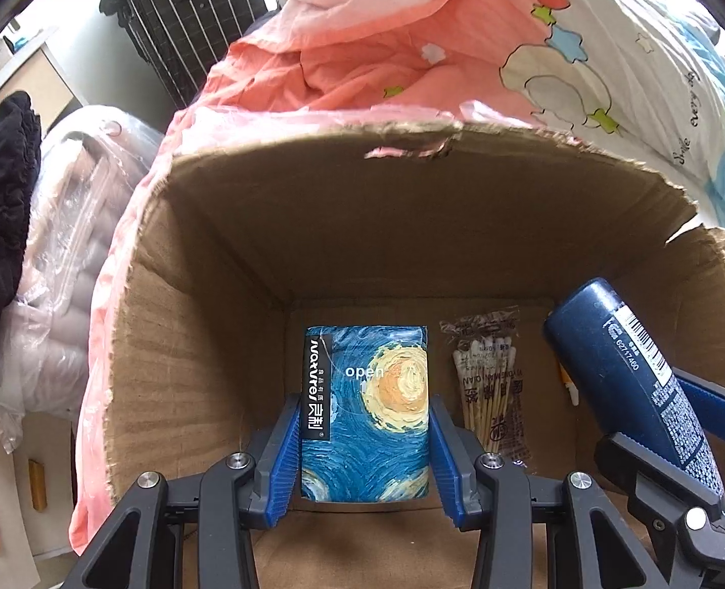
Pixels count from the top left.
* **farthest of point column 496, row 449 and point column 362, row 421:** point column 496, row 449
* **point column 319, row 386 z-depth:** 0.101m
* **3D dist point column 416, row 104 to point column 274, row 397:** 0.310m
